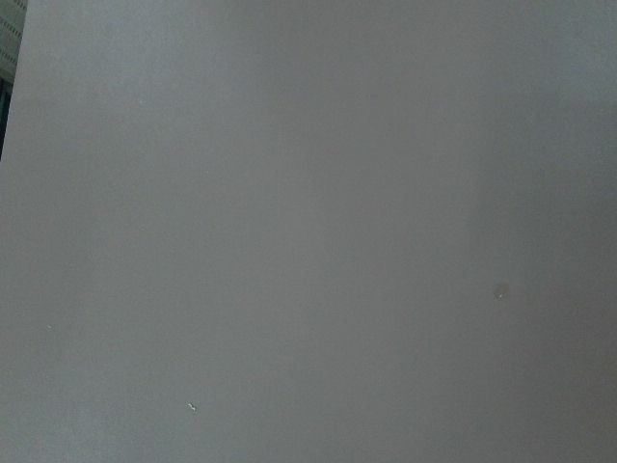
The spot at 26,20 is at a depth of 40.9 centimetres.
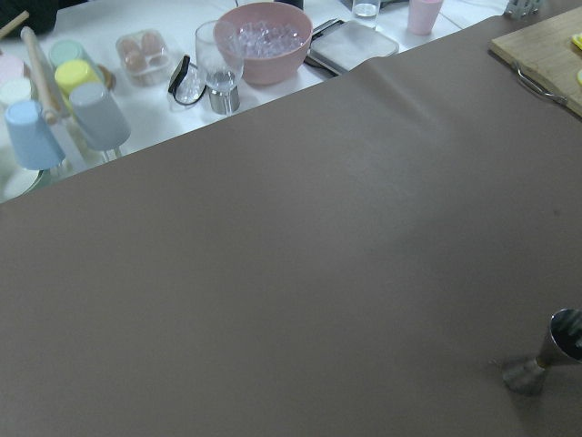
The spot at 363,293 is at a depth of 50.3 centimetres.
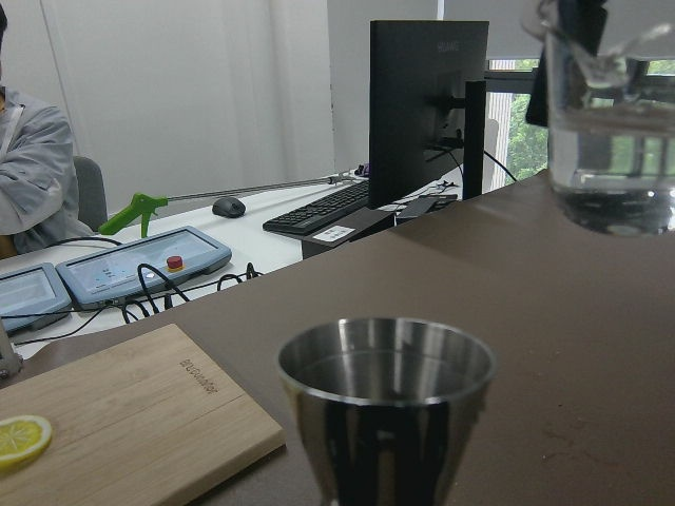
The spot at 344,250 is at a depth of 81.2 centimetres.
